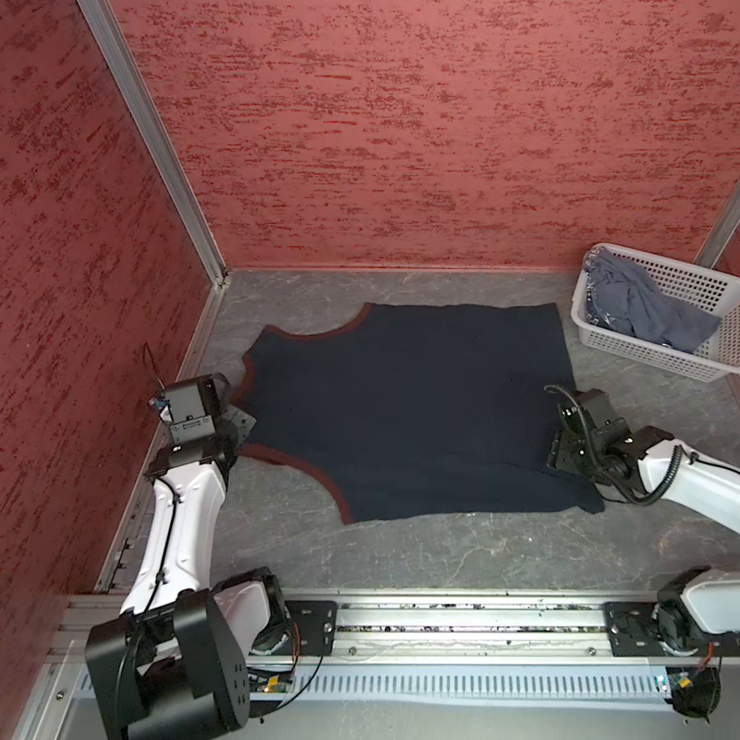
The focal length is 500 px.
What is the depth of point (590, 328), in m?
1.02
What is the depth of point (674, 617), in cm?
65.7
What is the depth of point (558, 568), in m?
0.82
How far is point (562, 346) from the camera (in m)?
1.10
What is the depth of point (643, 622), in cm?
75.5
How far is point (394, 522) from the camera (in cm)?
86.3
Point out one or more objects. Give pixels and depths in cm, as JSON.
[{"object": "white plastic laundry basket", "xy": [667, 313], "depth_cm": 109.3}, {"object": "grey blue tank top", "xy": [620, 295], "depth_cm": 103.7}]
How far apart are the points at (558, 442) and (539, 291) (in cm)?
47.2
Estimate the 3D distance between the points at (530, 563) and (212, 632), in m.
0.53
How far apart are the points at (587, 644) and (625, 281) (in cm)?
67.1
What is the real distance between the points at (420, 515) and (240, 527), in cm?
30.4
